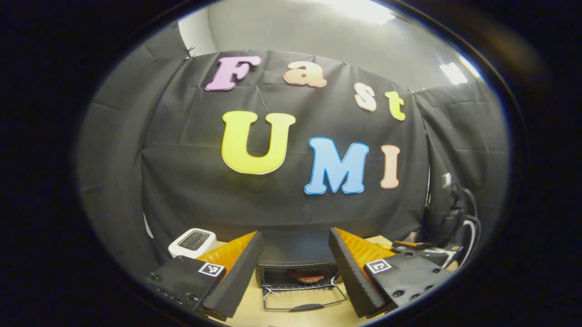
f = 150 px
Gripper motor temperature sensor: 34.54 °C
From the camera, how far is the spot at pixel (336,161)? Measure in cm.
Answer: 71.2 cm.
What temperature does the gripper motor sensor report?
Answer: The gripper motor sensor reports a temperature of 34.54 °C.
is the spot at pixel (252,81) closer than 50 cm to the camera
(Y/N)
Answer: N.
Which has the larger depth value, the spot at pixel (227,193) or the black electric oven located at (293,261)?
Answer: The spot at pixel (227,193).
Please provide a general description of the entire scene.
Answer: The photo is a circular wide-angle view of a work area backed by dark fabric, on which colorful letters spell "Fast UMI". Two gripper fingers with orange and black parts and square markers extend into the lower part of the view. Between them is a black, box-shaped appliance that appears to be an oven, and a white object with a dark panel is on the left.
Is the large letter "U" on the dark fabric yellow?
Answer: Yes, the large letter "U" is yellow.
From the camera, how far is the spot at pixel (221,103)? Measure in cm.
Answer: 62.4 cm.
